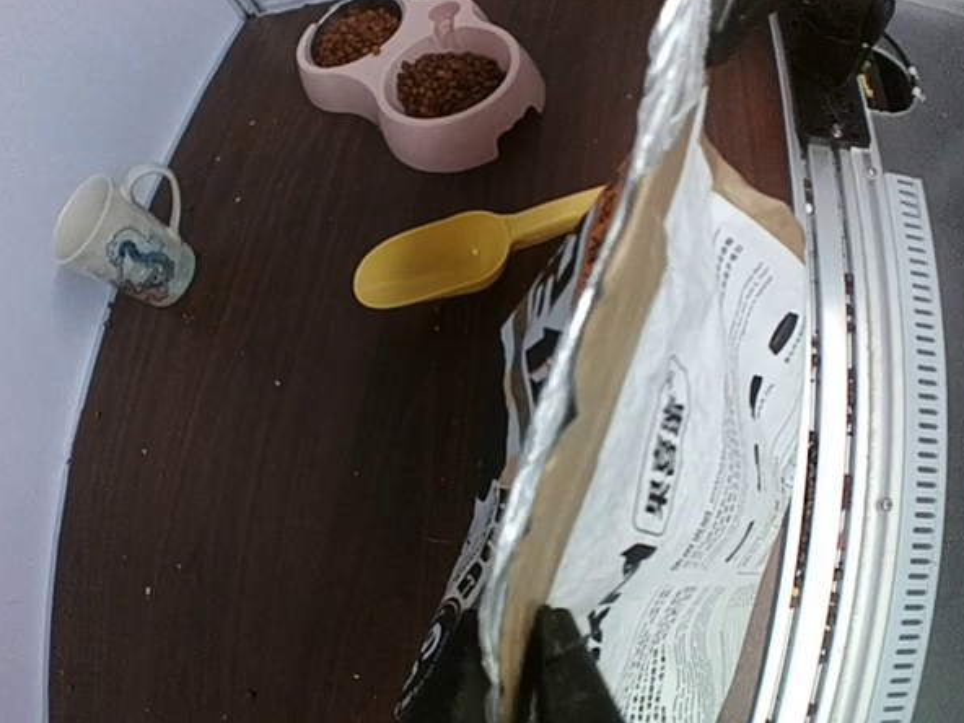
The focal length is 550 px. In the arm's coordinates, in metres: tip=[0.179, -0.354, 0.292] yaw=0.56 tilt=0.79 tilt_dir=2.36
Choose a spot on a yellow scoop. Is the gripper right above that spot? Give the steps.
Yellow scoop: at (455, 256)
Where the gripper would land: (512, 633)
Offset right in the image ≈ -0.100 m
Offset up in the image ≈ 0.222 m
Image right, in the arm's axes = (cos(yaw), sin(yaw)) = (cos(0.56), sin(0.56)) = (0.847, 0.531)
Image up, in the arm's axes = (-sin(yaw), cos(yaw)) = (-0.531, 0.847)
Move = offset right × image right + offset up × image up = -0.100 × (0.847, 0.531) + 0.222 × (-0.531, 0.847) = (-0.203, 0.135) m
New position = tip + move = (0.179, -0.354) + (-0.203, 0.135) = (-0.024, -0.219) m
Length of the move = √((-0.203)² + 0.135²) = 0.244 m
Lined up (within 0.02 m)? 0.244 ≥ 0.02, so no
